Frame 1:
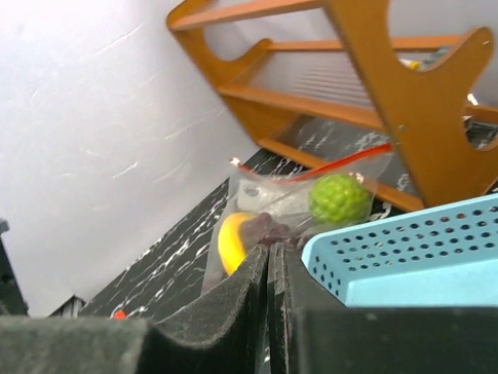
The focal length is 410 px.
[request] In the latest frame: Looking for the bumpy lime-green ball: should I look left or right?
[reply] right
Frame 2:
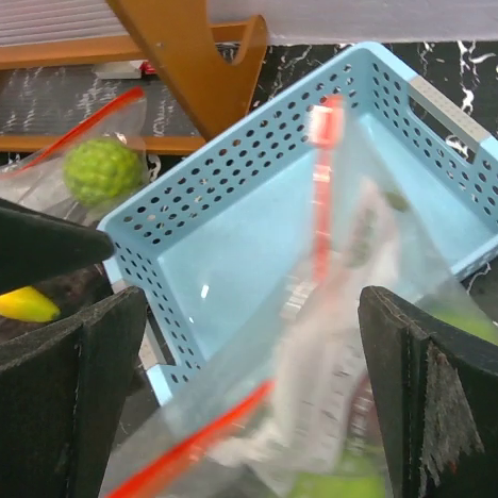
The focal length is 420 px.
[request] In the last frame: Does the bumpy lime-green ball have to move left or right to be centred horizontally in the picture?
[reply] right
